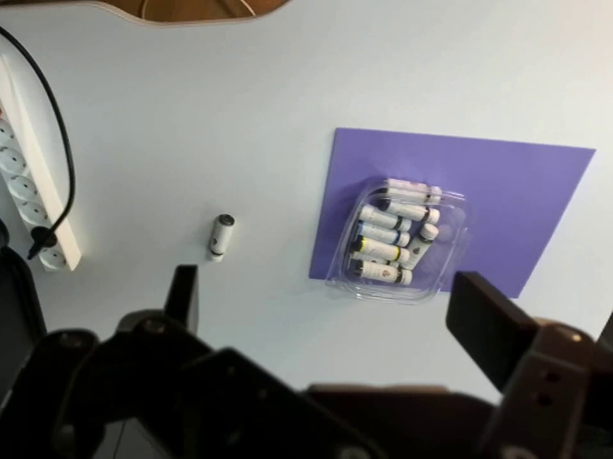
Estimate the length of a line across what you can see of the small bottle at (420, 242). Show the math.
True span: about 7.4 cm
Edge pixels: (404, 267), (433, 225)
Span in the image = sqrt((433 - 404)^2 + (267 - 225)^2) = 51 px
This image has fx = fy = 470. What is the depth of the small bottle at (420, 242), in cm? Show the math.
Distance = focal length * true span / span in the image = 470 * 7.4 / 51 = 68.2 cm
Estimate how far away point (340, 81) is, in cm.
57.2
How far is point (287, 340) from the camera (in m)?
0.852
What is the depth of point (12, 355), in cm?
80.9
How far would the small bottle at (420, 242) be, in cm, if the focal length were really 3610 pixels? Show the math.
Distance = focal length * true span / span in the image = 3610 * 7.4 / 51 = 523.8 cm
